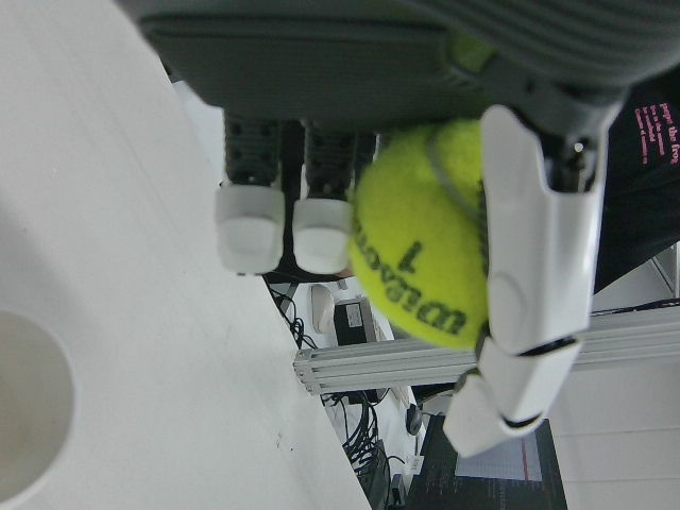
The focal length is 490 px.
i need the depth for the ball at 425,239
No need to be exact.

0.11 metres

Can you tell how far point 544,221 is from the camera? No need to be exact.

0.08 metres

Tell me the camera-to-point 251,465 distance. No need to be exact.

0.57 metres

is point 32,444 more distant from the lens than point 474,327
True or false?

true

